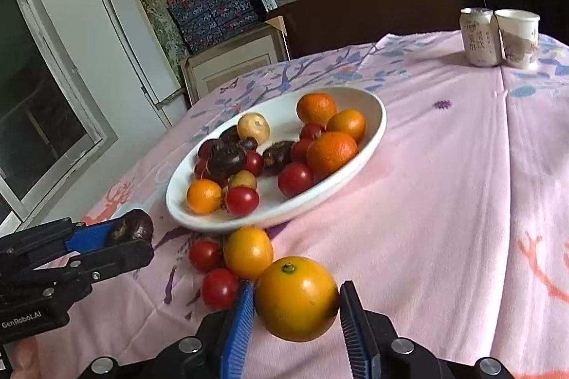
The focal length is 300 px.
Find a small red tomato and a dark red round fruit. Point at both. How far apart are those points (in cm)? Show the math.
Small red tomato: at (296, 177), depth: about 25.4 cm
Dark red round fruit: at (242, 199), depth: about 26.4 cm
Gap across the image: about 5.1 cm
Depth gap = 26.4 - 25.4 = 1.0 cm
Straight-line distance = sqrt(gap across the image^2 + depth gap^2) = sqrt(5.1^2 + 1.0^2) = 5.2 cm
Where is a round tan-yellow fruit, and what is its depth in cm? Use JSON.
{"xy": [296, 294], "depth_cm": 11.2}
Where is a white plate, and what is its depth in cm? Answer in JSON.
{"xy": [310, 199], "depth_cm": 22.3}
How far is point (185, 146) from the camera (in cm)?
50.7
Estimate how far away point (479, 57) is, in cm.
35.6
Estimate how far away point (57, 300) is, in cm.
10.6
